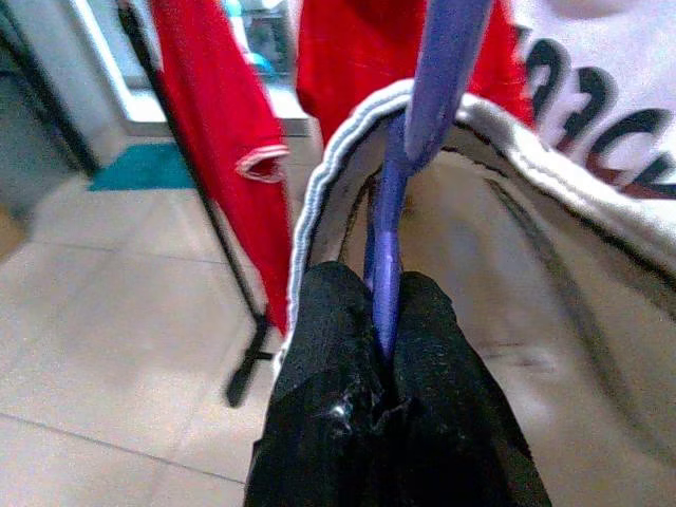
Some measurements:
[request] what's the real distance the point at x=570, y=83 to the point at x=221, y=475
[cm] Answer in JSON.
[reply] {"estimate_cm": 84.2}
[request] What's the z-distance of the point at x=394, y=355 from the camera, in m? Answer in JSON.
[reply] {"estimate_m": 0.066}
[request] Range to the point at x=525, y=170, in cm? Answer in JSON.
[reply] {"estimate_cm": 8.3}
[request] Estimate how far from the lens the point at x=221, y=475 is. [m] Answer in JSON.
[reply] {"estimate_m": 0.808}
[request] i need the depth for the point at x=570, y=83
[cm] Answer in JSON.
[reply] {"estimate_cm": 45.7}
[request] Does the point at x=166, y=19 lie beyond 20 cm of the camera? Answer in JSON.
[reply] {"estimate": true}
